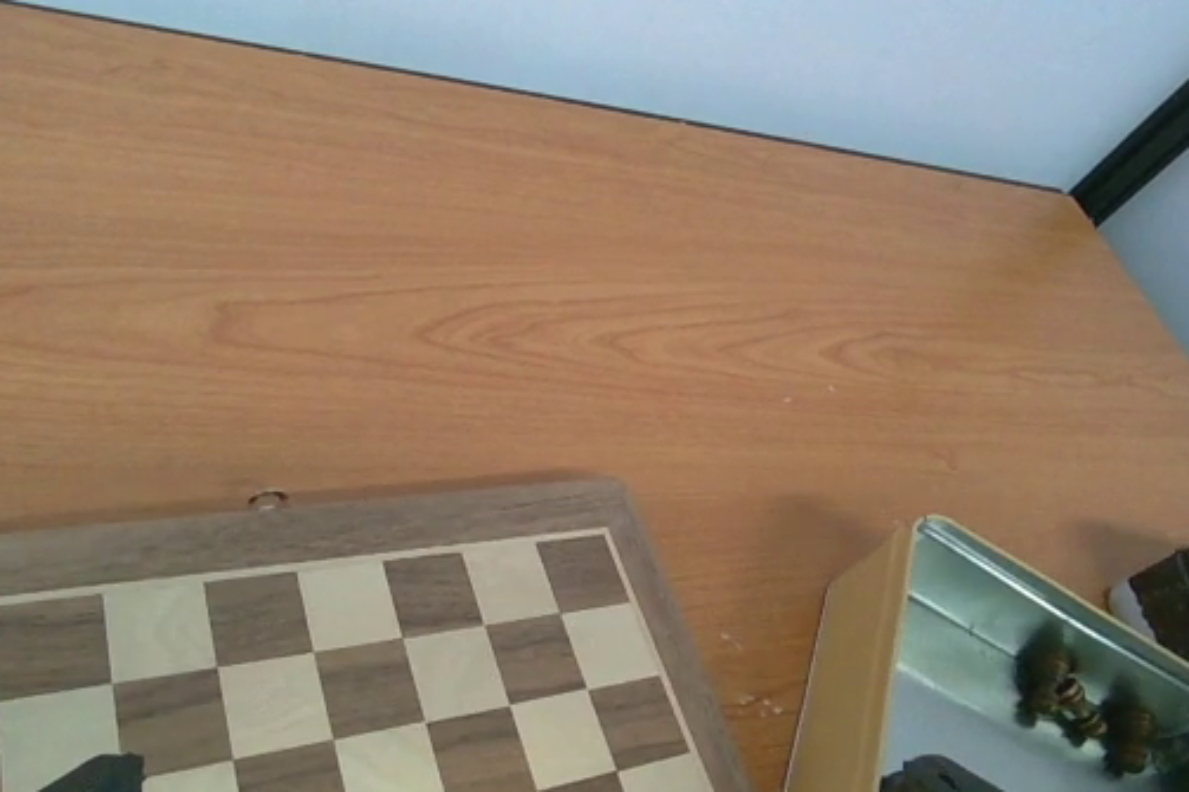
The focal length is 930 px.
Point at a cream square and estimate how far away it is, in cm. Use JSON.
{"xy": [566, 748], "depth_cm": 31.3}
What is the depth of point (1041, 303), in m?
0.642
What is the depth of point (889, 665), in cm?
33.7
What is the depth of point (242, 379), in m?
0.378
